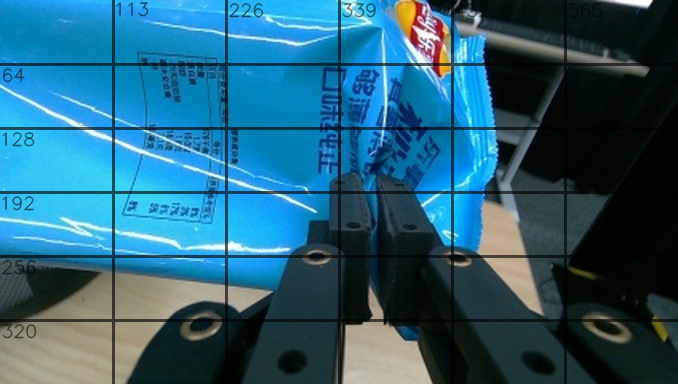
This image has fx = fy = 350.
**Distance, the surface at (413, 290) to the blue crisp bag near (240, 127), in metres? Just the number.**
0.09

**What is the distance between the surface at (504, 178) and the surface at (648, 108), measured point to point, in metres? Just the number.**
0.71

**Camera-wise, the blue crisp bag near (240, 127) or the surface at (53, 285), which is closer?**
blue crisp bag near (240, 127)

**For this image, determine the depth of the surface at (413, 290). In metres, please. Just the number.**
0.08

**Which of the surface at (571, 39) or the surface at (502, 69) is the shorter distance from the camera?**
surface at (571, 39)

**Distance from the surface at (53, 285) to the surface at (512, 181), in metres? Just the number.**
2.05

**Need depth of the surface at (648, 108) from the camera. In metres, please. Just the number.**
1.64

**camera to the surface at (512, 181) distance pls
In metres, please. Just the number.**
1.94

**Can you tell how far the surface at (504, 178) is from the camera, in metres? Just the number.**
1.82

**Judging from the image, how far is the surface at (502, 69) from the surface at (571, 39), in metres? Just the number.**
0.30

